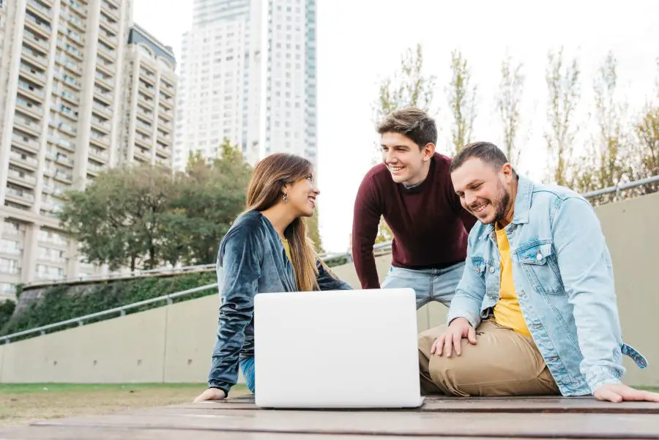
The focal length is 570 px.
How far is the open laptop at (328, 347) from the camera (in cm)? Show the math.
Opposite edges: (254, 347), (417, 347)
True size: about 37.4 cm
Apparent size = 417 - 254 = 163 px
Depth = focal length * true size / apparent size = 570 * 37.4 / 163 = 130.8 cm
